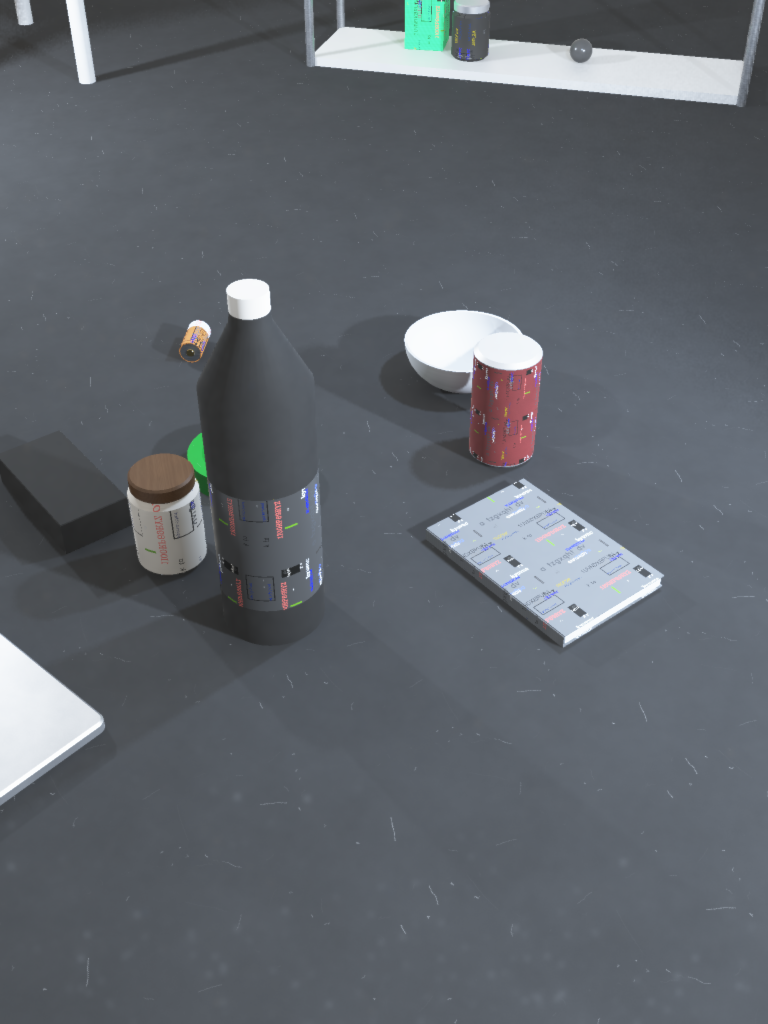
which one is more distant pixel [560, 625] or pixel [197, 428]
pixel [197, 428]

Depth estimate for pixel [504, 637], please. Measure in cm.
101

Along the viewing direction, how far away is the bowl at pixel [450, 346] (cm)?
135

Estimate the camera's range to pixel [7, 485]. Measure in cm.
117

The book at pixel [544, 561] is how far from the camera (cm)?
107

What is the depth value of the box at pixel [64, 491] (cm)?
111

How far does the bottle at pixel [262, 474] lie from the point of view of this shot (cm)?
89

